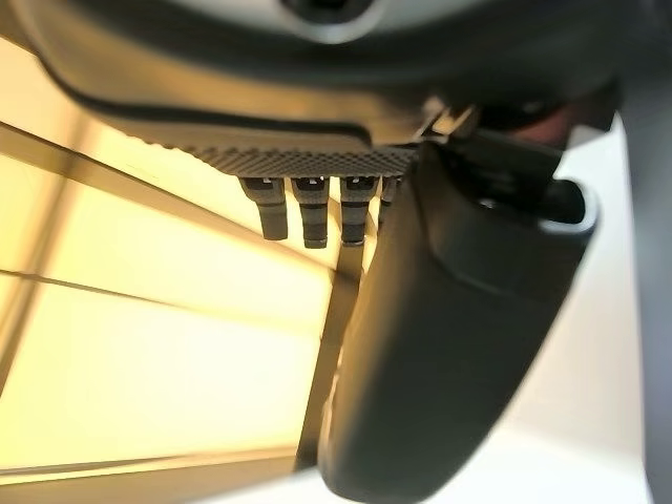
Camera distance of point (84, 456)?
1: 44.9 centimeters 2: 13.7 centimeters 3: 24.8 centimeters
1
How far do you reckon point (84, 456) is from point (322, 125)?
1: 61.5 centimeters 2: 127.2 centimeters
1
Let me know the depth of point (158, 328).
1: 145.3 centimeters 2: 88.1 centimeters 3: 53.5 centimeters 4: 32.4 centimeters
3
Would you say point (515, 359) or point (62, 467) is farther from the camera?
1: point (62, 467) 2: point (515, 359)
1
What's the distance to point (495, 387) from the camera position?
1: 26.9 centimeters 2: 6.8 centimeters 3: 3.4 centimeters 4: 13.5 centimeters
2
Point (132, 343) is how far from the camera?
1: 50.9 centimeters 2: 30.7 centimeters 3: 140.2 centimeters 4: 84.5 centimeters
1
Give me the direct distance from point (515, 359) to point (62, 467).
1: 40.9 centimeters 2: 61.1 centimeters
2
